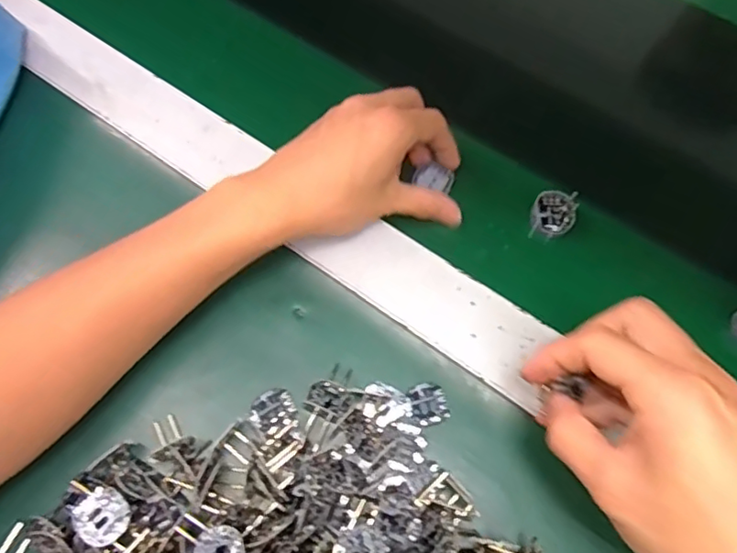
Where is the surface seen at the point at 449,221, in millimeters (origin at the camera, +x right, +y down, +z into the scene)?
(52, -37, 376)

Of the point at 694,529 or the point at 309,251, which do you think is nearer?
the point at 694,529

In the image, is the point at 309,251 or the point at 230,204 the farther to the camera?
the point at 309,251

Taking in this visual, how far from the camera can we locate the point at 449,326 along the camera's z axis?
0.349m

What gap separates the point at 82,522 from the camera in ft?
0.927

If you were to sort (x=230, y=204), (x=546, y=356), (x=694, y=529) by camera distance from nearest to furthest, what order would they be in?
1. (x=694, y=529)
2. (x=546, y=356)
3. (x=230, y=204)

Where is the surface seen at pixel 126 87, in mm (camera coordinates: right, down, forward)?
(-174, -136, 401)

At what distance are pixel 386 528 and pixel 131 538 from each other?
0.397 feet

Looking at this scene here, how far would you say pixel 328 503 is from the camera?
306 mm

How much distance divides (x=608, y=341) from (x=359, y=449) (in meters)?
0.139

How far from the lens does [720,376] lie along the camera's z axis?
0.811ft

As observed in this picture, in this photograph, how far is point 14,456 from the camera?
11.23 inches

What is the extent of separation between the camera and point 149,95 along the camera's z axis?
397mm

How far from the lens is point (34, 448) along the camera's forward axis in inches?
11.59

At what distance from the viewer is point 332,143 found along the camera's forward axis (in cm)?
31.9

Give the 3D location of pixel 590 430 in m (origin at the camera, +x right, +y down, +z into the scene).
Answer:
(0.097, 0.066, 0.266)

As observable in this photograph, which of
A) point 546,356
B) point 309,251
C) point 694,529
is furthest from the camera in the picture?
point 309,251

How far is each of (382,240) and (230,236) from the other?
98mm

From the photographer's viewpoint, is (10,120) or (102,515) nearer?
(102,515)

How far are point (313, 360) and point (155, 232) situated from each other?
11.5 cm

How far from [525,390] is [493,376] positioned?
0.062 feet

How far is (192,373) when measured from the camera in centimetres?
33.9

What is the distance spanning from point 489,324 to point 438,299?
0.033 meters
